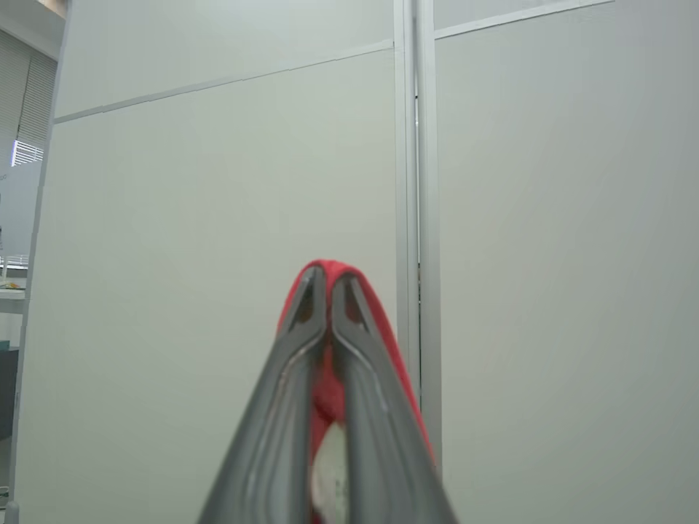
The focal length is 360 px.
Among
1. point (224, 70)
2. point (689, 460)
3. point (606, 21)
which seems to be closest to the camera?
point (689, 460)

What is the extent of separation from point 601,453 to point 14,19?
3.461m

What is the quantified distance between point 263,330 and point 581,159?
0.600 m

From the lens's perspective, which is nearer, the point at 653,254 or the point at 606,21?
the point at 653,254

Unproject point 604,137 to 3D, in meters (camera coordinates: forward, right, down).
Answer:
(0.537, 0.382, -0.188)

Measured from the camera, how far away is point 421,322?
598mm

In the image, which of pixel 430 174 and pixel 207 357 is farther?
pixel 207 357

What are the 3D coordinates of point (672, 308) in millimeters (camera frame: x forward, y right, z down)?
(492, 443, 65)

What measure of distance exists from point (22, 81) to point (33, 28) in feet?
1.280

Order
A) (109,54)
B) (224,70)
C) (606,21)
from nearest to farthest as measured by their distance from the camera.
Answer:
(606,21) → (224,70) → (109,54)

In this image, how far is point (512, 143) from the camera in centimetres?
57.7

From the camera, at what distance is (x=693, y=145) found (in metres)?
0.502

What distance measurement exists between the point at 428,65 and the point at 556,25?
0.681 ft

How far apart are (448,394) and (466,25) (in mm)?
623

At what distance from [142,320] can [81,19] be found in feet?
2.908

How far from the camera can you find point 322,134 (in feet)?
2.229

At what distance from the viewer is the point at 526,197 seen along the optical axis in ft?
1.847

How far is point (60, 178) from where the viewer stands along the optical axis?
34.80 inches

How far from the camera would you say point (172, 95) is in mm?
802

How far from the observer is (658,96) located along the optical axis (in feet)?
1.708

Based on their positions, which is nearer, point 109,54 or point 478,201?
point 478,201

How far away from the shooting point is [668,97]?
0.516 metres

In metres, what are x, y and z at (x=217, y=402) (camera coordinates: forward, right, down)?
(0.679, -0.258, 0.274)
